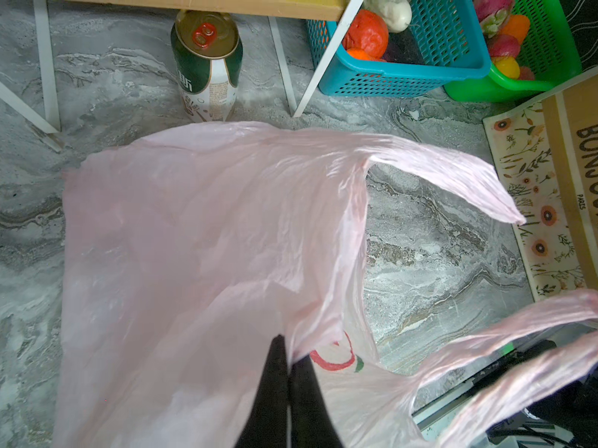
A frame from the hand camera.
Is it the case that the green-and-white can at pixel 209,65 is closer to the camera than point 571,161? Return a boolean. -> True
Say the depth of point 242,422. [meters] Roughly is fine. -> 0.17 m, roughly.
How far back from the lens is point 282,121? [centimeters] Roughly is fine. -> Roughly 35 cm.
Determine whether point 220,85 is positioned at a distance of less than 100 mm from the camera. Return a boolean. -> False
